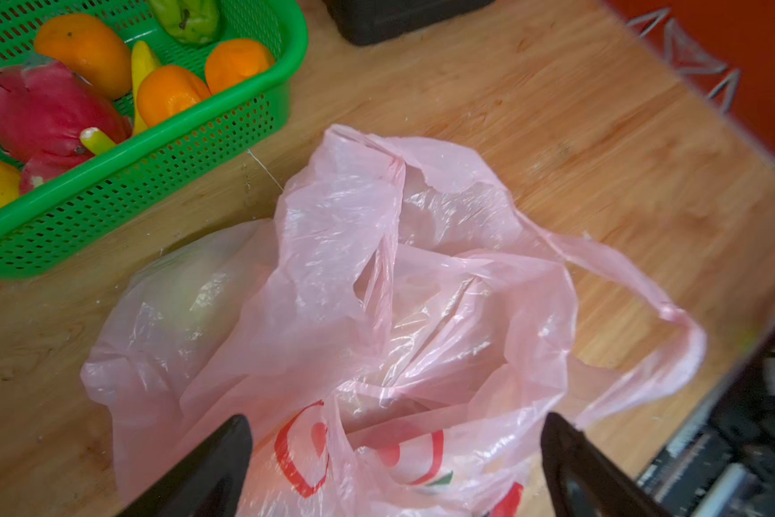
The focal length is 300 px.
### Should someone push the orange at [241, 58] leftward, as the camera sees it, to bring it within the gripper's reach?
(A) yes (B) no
(B)

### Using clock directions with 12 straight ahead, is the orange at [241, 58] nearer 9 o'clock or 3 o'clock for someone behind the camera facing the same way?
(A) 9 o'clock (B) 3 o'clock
(A)

